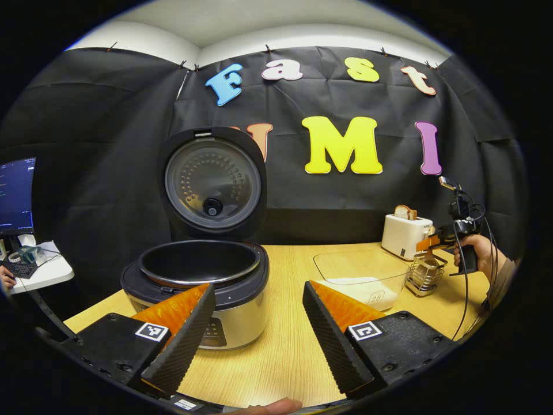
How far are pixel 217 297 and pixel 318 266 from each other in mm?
453

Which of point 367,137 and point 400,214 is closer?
point 400,214

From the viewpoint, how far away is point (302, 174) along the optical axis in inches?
29.56

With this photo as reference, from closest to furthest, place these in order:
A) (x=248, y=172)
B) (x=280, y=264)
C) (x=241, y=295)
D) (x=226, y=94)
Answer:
(x=241, y=295)
(x=248, y=172)
(x=280, y=264)
(x=226, y=94)

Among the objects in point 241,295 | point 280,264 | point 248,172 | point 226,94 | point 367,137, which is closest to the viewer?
point 241,295

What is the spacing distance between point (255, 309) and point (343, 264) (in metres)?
0.452

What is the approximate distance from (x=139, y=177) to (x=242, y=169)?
0.745 metres

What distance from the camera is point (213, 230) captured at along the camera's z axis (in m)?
0.346

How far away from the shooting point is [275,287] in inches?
16.89

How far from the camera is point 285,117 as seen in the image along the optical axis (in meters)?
0.747

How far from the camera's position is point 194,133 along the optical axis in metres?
0.273

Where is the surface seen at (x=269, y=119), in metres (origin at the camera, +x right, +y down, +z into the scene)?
(-0.024, -0.467, 0.766)

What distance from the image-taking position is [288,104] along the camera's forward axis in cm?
73.3

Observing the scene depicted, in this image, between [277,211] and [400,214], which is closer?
[400,214]

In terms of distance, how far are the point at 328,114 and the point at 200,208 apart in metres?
0.701

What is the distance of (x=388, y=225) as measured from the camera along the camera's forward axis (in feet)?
2.089

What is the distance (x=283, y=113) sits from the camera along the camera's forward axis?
0.748 m

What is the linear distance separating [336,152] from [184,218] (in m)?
0.641

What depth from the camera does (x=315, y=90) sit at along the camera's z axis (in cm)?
69.3

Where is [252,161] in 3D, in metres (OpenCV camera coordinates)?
(-0.040, -0.091, 0.304)

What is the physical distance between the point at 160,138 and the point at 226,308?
1.018 m

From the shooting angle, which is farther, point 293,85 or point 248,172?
point 293,85

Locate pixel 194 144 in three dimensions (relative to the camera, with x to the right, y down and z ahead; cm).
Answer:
(-14.6, -13.1, 28.8)
